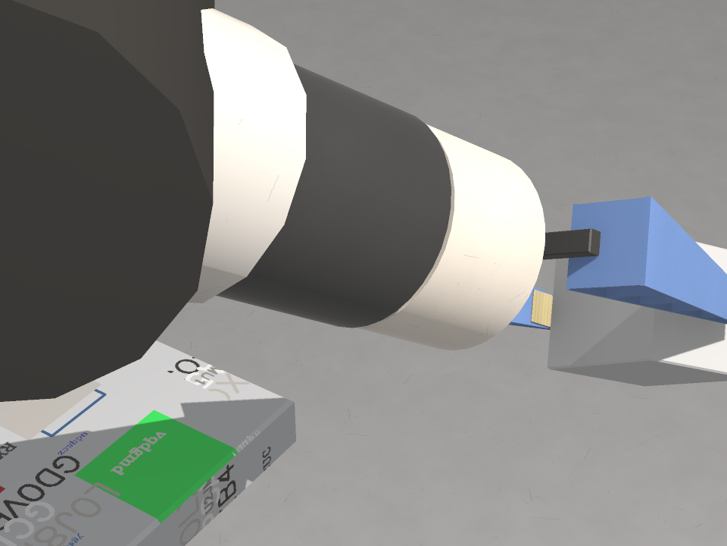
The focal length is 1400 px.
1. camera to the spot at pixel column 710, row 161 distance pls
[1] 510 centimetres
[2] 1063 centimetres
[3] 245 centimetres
3
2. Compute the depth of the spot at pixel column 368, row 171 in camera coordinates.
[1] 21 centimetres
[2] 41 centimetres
2
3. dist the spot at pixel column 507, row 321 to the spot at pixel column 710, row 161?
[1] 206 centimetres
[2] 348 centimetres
1
